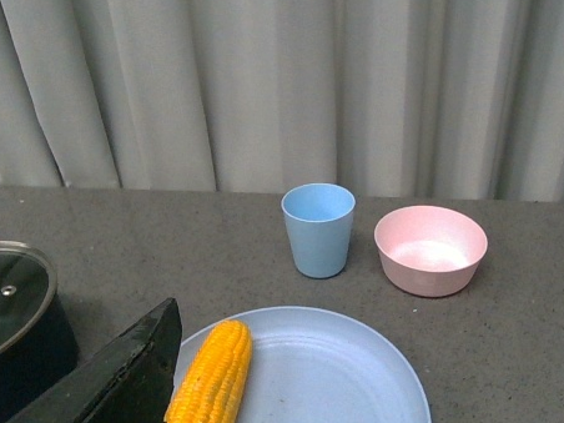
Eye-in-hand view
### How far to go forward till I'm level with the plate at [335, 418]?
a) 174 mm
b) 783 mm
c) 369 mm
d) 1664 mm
a

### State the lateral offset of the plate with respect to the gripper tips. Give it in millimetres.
left by 8 mm

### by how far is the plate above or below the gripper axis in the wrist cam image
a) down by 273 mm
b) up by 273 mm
a

